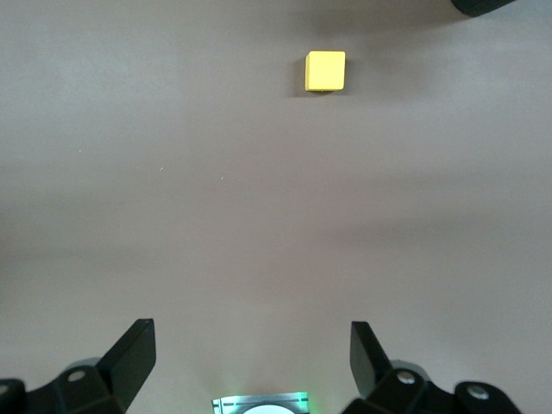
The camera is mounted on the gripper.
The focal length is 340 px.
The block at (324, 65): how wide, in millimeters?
I'd say 54 millimeters.

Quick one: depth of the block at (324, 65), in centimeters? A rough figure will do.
I'd estimate 46 centimeters.

